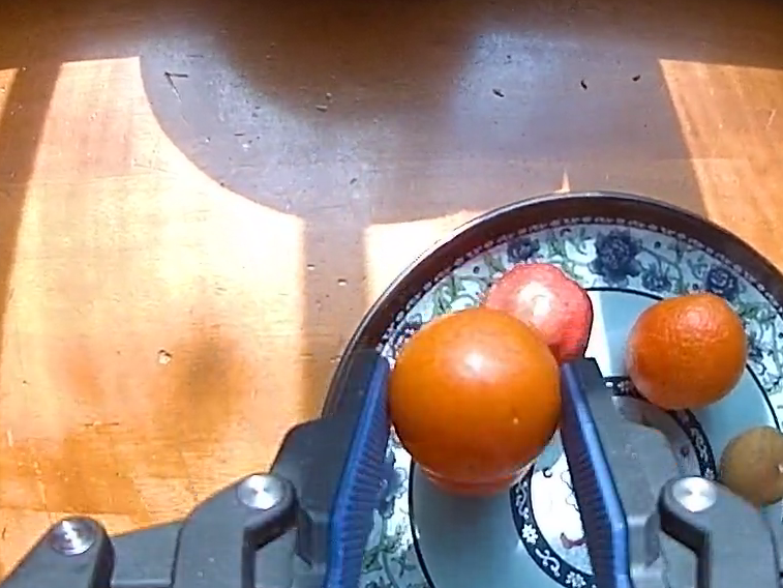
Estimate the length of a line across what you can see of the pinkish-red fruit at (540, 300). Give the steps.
Physical size ≈ 2.8 cm
Edge pixels: (503, 273), (589, 336)
Apparent size = √((589 − 503)² + (336 − 273)²) = 107 px
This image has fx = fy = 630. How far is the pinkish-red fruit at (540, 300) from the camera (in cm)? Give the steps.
Distance = focal length × physical size / apparent size = 630 × 2.8 / 107 = 16.5 cm
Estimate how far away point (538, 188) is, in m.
0.219
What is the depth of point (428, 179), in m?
0.211
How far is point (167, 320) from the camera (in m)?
0.170
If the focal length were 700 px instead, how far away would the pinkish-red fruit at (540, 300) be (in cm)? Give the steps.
Distance = focal length × physical size / apparent size = 700 × 2.8 / 107 = 18.3 cm
